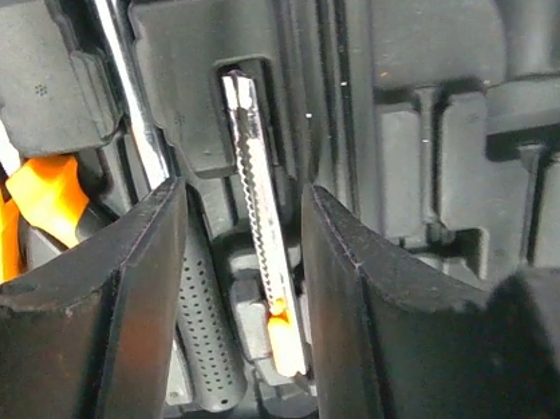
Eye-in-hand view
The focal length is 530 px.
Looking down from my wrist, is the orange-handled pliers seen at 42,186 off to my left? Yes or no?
Yes.
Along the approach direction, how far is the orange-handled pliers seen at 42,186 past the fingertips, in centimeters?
Around 0.7 centimeters to go.
